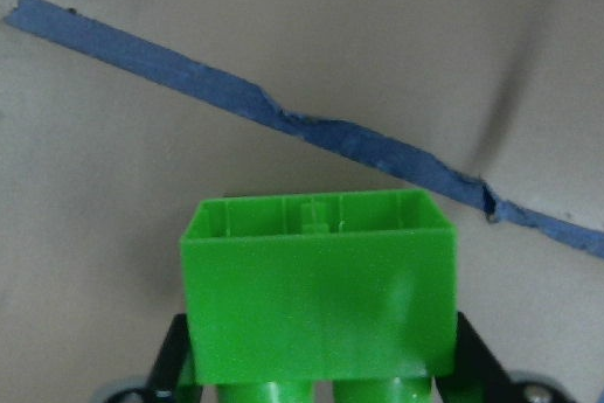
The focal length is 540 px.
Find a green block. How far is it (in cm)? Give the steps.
Position in the image: (312, 289)
Endpoints: (188, 313), (455, 300)
Span in pixels = √((455 - 188)² + (313 - 300)²) = 267 px
Physical span ≈ 6.3 cm
Depth = focal length · physical span / span in pixels = 540 · 6.3 / 267 = 12.7 cm
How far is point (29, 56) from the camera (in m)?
0.155
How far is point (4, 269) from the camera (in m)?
0.166
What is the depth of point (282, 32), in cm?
15.1
